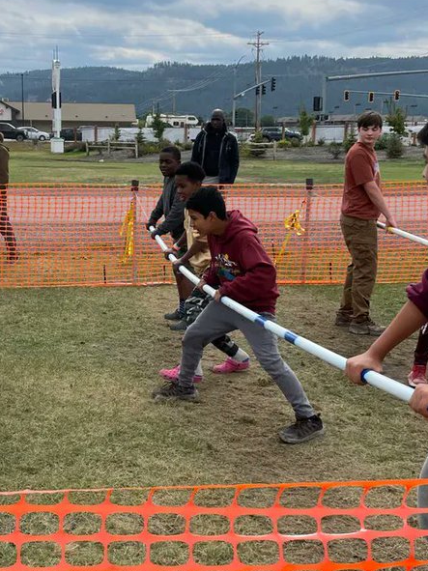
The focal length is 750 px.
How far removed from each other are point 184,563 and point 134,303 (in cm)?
618

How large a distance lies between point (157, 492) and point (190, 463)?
0.64m

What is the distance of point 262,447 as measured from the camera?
5.49 m

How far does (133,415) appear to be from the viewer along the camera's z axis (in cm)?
594

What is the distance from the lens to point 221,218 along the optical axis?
18.1ft

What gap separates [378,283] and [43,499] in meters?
7.91

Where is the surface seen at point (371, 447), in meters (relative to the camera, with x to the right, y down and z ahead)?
(1.14, 1.19, 5.53)

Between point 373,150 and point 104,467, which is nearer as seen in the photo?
point 104,467

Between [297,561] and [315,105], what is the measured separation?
57902 mm

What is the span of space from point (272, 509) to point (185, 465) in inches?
113

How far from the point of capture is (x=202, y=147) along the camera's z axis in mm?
10305

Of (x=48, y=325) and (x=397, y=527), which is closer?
(x=397, y=527)

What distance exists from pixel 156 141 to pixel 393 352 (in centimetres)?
5464

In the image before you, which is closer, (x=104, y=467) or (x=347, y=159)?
(x=104, y=467)

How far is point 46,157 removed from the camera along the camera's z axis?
1947 inches

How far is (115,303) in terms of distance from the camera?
9.82 m

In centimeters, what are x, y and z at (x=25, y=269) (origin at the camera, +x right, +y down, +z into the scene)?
(-295, -26, 1153)

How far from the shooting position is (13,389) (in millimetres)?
6474

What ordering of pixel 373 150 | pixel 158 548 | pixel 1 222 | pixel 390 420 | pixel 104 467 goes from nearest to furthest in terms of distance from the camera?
pixel 158 548 → pixel 104 467 → pixel 390 420 → pixel 373 150 → pixel 1 222

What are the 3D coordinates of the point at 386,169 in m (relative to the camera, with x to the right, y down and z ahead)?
(8.37, -5.61, 38.16)

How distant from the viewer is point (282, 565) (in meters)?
2.26

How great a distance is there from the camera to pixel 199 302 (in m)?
8.13

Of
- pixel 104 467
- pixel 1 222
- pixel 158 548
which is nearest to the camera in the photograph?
pixel 158 548
